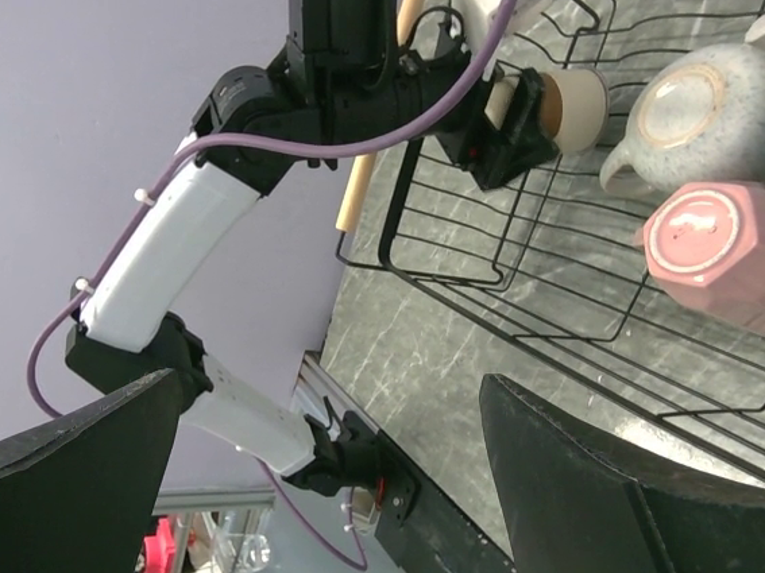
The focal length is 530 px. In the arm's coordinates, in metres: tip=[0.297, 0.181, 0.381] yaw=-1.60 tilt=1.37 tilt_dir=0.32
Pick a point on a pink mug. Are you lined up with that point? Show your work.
Pink mug: at (706, 235)
Going straight down, the gripper lands: right of the picture
Error right in the picture ≈ 0.005 m (measured in the arm's xy plane; from this camera angle, the point appears left of the landing spot)
Error up in the picture ≈ 0.101 m
Picture right, in the arm's axes = (cos(yaw), sin(yaw)) = (cos(-1.60), sin(-1.60)) = (-0.029, -1.000)
Picture up, in the arm's axes = (-sin(yaw), cos(yaw)) = (1.000, -0.029)
Move = error right * picture right + error up * picture up = 0.005 * (-0.029, -1.000) + 0.101 * (1.000, -0.029) = (0.101, -0.008) m
New position = tip + move = (0.297, 0.181) + (0.101, -0.008) = (0.398, 0.173) m
Length of the move = sqrt(0.101^2 + (-0.008)^2) = 0.101 m
Lined up (within 0.02 m)? 0.101 >= 0.02, so no
